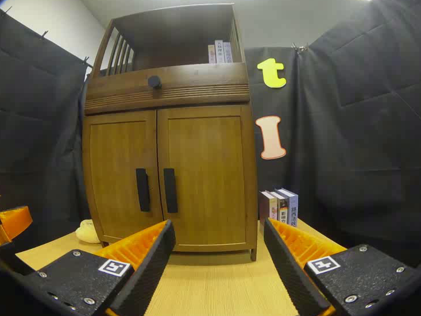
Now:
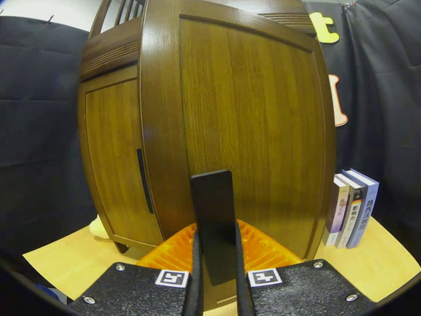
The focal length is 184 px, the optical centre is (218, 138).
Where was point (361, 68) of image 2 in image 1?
[301, 108]
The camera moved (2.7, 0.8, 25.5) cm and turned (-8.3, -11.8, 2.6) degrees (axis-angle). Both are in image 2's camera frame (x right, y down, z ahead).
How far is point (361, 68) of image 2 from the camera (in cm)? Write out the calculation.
Same point in image 1: (301, 108)
Lens distortion: too large to triangulate
Estimated depth ≈ 58.8 cm
